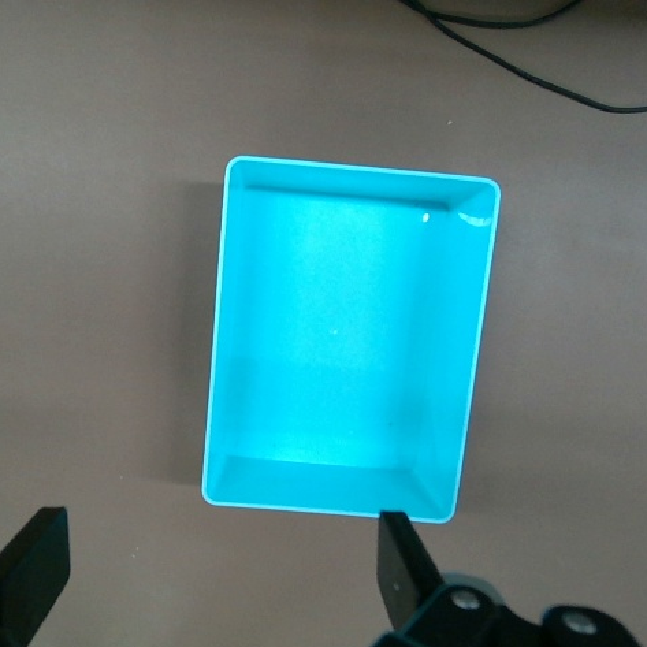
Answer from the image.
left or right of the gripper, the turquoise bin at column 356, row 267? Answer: To line up with the turquoise bin at column 356, row 267, the gripper must shift right.
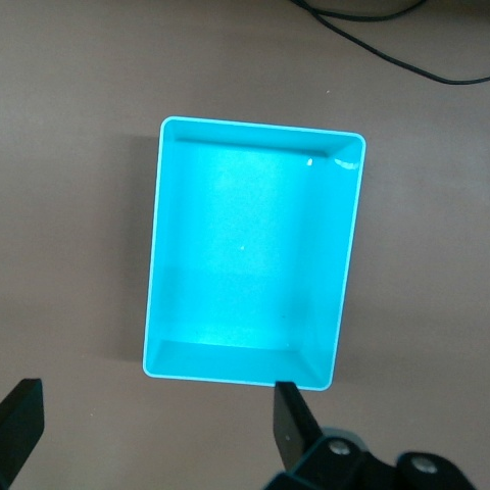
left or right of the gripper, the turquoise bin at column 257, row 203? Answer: To line up with the turquoise bin at column 257, row 203, the gripper must shift right.
